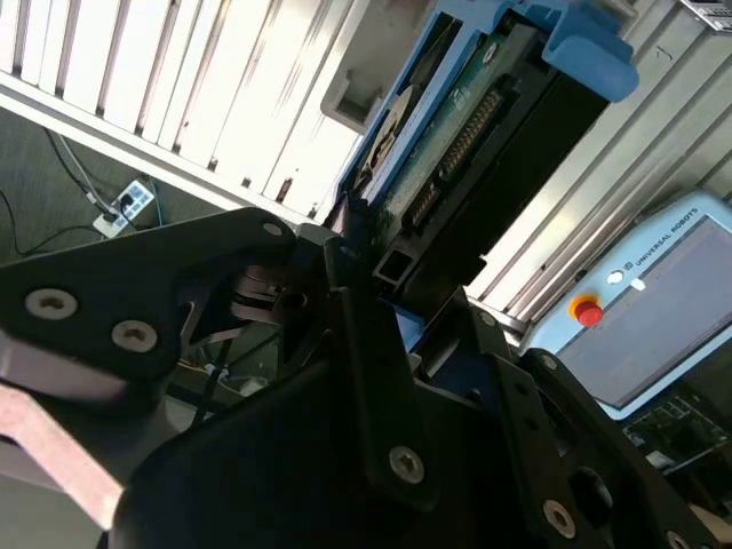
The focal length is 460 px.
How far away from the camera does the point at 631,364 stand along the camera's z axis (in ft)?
1.949

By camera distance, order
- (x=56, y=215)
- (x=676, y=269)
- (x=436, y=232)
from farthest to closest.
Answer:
(x=56, y=215)
(x=676, y=269)
(x=436, y=232)

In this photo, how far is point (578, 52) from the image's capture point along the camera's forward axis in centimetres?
8.9

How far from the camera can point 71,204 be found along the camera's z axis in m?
1.414

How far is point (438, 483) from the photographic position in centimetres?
6.5

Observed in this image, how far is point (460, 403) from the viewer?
0.304 ft

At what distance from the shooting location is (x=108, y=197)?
1.398 m

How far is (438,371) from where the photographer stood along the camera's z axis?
0.403ft

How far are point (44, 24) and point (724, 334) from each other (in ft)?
2.709

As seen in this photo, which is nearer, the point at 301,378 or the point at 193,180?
the point at 301,378

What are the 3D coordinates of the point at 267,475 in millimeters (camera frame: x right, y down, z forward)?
(-13, 28, 61)

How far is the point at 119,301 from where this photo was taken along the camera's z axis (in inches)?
2.82

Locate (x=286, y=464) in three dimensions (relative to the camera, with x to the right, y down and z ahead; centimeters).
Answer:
(-1.1, 2.7, 6.4)

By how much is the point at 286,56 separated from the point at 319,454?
439 millimetres

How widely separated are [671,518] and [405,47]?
42.2cm

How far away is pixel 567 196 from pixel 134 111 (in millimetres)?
472

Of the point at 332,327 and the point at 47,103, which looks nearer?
the point at 332,327

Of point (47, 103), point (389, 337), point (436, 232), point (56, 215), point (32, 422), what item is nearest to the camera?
point (32, 422)

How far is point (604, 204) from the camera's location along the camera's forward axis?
51.1 cm

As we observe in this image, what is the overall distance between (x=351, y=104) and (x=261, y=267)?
37.7 cm

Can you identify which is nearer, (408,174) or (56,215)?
(408,174)

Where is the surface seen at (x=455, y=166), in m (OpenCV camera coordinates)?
(0.022, -0.026, 0.109)

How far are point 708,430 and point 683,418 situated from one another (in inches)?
5.79
